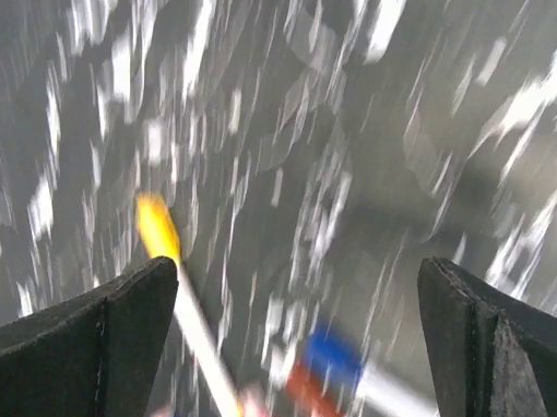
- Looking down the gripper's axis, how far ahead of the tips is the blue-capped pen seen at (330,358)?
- ~22 mm
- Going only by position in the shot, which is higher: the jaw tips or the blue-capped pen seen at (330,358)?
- the jaw tips
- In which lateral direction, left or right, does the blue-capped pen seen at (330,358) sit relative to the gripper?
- right
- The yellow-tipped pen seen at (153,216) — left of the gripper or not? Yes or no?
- yes
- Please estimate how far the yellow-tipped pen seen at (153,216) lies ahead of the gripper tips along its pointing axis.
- ~91 mm
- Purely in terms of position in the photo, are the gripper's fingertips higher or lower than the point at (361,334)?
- higher
